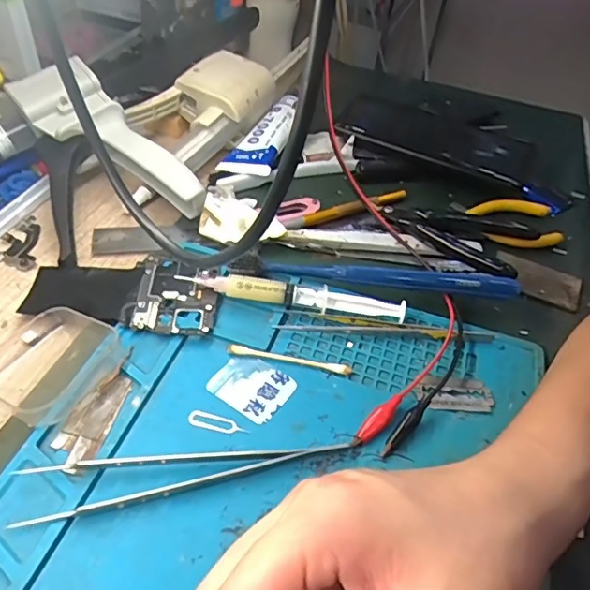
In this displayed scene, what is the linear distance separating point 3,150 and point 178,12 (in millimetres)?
247

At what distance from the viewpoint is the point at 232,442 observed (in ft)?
0.89

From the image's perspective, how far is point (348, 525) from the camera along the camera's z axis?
16.5 cm

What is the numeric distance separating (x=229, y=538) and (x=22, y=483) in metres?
0.10

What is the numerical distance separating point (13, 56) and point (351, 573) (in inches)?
19.30

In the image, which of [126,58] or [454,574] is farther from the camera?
[126,58]

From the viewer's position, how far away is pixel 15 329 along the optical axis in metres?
0.31

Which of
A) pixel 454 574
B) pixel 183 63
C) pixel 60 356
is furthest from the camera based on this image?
pixel 183 63

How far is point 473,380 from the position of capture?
1.013 ft

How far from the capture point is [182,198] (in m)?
0.36

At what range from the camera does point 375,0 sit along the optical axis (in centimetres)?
119.2

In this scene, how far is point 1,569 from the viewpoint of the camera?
0.22 meters

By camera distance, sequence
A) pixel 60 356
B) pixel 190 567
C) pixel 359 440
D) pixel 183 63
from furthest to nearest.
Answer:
1. pixel 183 63
2. pixel 60 356
3. pixel 359 440
4. pixel 190 567

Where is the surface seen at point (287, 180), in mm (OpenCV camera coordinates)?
(-2, -34, 158)

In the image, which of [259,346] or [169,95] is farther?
[169,95]

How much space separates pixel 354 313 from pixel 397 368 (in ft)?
0.14

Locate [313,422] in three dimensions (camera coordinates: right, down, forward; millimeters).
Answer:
(10, 68, 283)

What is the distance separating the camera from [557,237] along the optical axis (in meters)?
0.40

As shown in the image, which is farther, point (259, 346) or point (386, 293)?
point (386, 293)

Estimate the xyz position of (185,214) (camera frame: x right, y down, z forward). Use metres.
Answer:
(-0.078, -0.057, 0.380)

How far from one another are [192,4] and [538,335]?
44.3 cm

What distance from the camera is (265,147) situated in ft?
1.41

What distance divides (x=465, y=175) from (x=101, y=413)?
32.2cm
